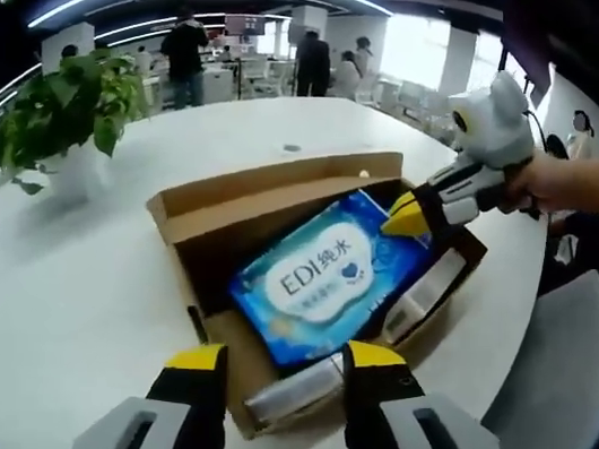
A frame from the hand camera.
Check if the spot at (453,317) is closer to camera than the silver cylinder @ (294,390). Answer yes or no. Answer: No
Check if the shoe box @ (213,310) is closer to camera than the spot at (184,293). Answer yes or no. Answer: No
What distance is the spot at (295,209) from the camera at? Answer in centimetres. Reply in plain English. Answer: Relative to the camera, the spot at (295,209) sits at a depth of 23.1 centimetres.
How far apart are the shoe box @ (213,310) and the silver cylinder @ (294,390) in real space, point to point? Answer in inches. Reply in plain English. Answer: Measured in 3D, the distance from the shoe box @ (213,310) to the silver cylinder @ (294,390) is 4.7 inches.
